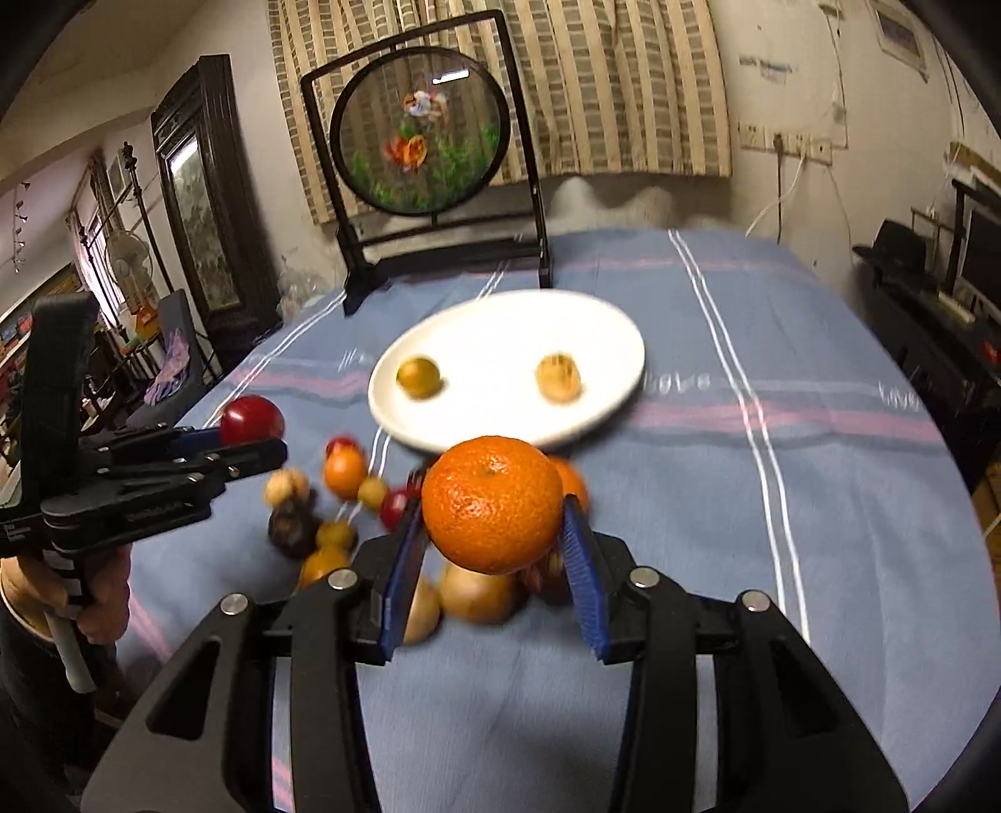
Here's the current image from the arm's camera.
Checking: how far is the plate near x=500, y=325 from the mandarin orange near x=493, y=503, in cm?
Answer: around 35.6cm
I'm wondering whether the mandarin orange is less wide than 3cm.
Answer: no
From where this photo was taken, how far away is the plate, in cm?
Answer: around 43.7cm
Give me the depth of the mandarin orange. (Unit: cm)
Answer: around 10.1cm
